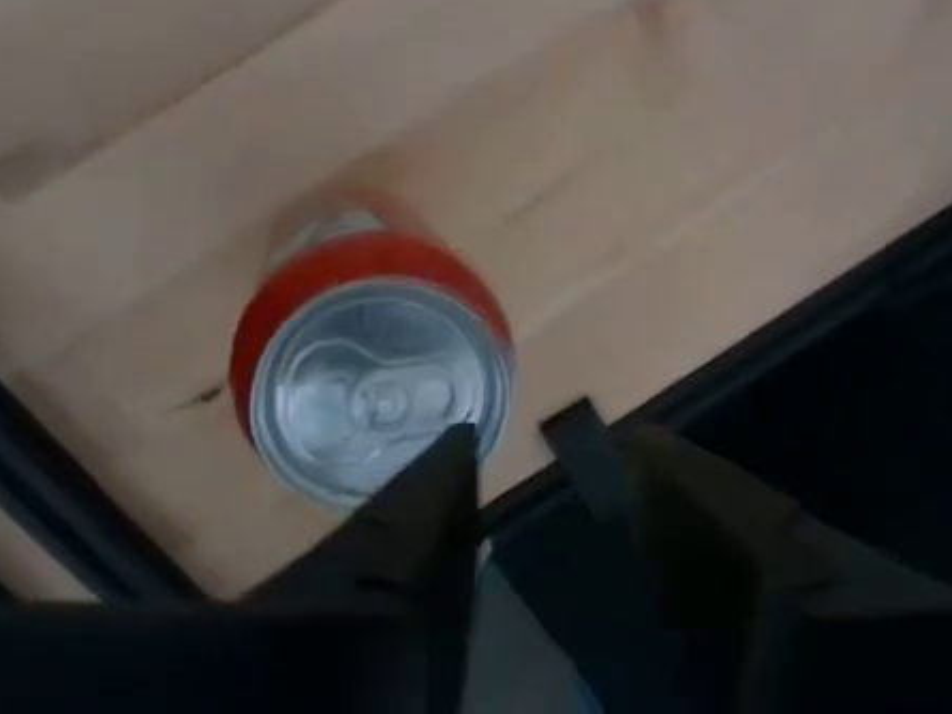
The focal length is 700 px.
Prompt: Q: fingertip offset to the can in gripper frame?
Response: 1.3 in left, 0.2 in up, 1.4 in forward.

